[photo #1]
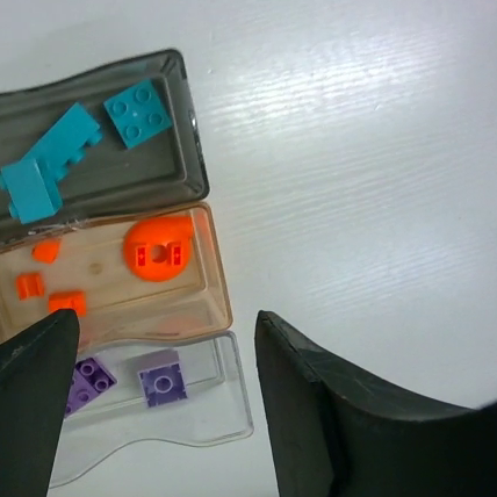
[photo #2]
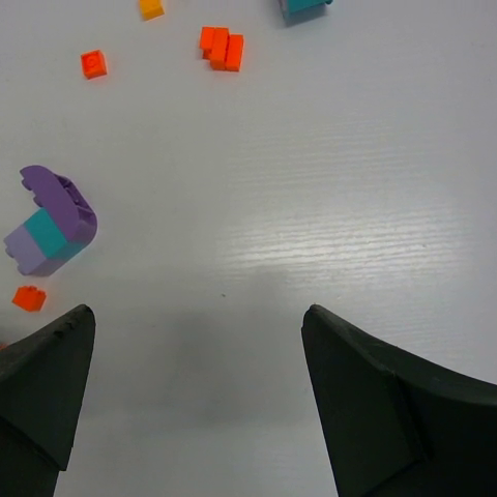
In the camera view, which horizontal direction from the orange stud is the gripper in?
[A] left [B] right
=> [B] right
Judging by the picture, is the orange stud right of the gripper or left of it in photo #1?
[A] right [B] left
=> [B] left
